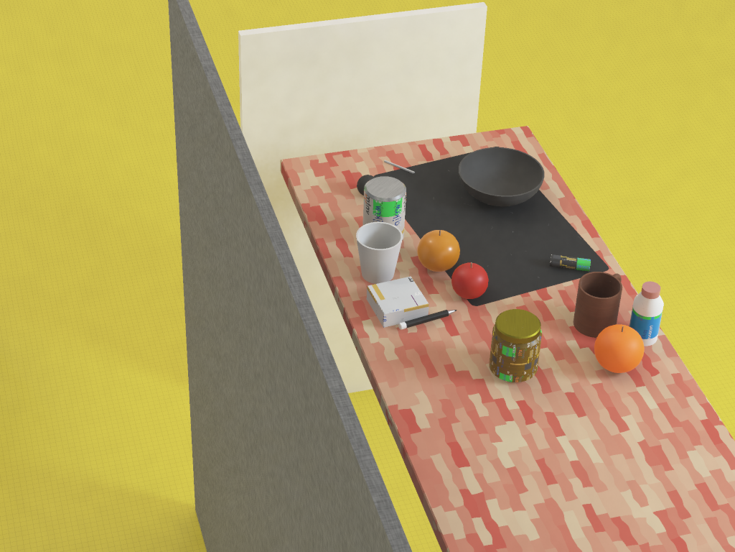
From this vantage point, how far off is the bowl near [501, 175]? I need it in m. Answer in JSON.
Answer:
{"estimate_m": 3.00}
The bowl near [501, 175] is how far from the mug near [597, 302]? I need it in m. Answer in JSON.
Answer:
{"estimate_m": 0.47}
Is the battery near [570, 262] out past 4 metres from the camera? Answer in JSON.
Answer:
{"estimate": false}
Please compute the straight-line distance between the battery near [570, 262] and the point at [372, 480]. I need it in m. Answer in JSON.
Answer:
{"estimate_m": 1.06}
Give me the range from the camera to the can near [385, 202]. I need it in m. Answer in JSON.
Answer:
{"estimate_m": 2.76}
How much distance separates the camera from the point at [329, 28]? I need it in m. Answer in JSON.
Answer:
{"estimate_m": 3.24}
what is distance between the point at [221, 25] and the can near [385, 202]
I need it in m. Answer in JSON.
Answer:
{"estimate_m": 2.65}
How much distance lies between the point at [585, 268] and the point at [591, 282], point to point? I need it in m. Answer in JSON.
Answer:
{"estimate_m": 0.12}
